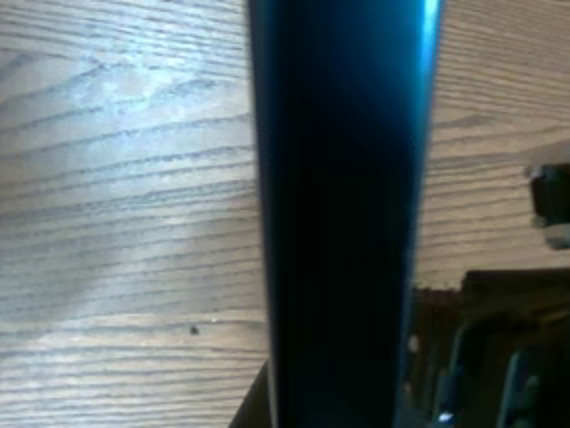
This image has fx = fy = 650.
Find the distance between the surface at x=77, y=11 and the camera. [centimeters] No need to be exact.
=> Maybe 30 cm.
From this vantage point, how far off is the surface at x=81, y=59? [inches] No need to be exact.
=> The camera is 12 in from the surface at x=81, y=59.
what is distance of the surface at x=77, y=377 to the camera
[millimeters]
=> I'd estimate 324 mm.
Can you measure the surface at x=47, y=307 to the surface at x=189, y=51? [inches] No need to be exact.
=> I'd say 5 in.
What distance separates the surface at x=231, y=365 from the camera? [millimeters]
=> Roughly 356 mm.
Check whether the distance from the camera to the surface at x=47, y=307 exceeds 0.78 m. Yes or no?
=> No.
